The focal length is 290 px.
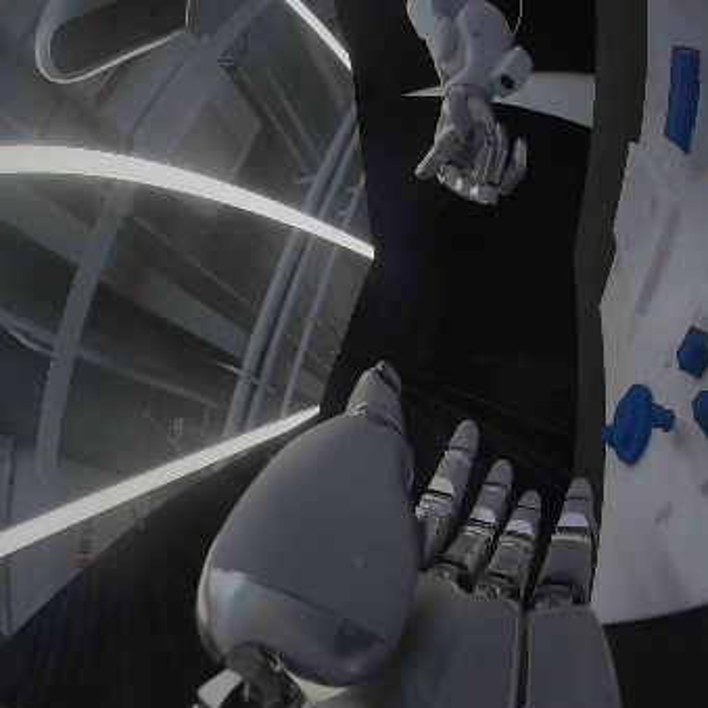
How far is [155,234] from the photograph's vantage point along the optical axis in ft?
6.31

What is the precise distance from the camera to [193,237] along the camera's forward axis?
2160 millimetres

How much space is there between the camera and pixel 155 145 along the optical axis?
72.22 inches

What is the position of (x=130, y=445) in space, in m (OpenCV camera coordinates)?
(-2.052, 0.595, 2.060)

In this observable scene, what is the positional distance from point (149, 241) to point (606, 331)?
2644 mm

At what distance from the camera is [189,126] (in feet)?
6.60

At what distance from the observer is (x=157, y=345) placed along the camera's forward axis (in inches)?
82.76

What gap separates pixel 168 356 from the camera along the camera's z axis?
218.1 cm

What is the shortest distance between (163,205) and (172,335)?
0.87 meters

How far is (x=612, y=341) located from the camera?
0.23 meters

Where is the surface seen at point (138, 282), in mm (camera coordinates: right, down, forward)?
(-1680, -493, 1852)

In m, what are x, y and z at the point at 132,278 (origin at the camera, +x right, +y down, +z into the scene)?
(-1.711, -0.517, 1.809)

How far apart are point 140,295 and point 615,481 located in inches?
102.44

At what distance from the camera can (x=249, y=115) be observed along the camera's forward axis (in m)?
2.40

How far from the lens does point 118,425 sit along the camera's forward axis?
1.96m

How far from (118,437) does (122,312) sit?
34.94 inches
